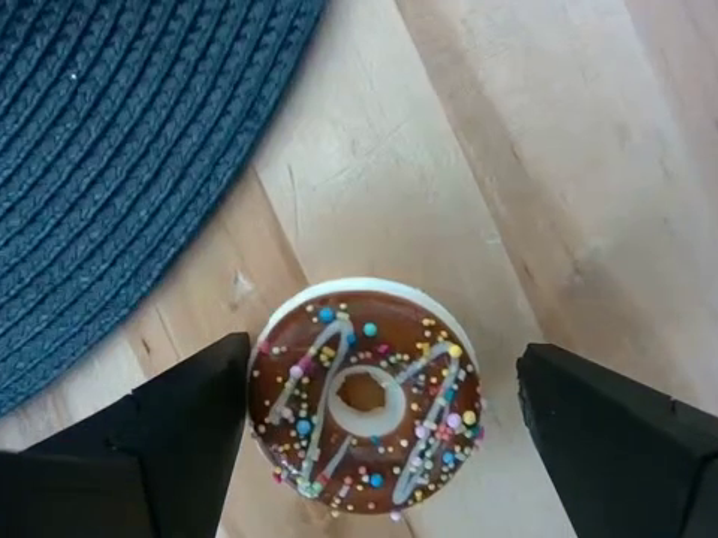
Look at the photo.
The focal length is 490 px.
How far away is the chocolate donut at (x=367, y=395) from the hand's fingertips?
0.5 inches
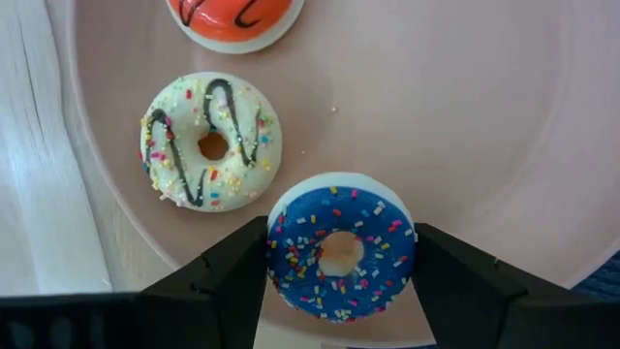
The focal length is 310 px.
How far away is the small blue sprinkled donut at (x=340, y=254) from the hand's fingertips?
0.6 inches
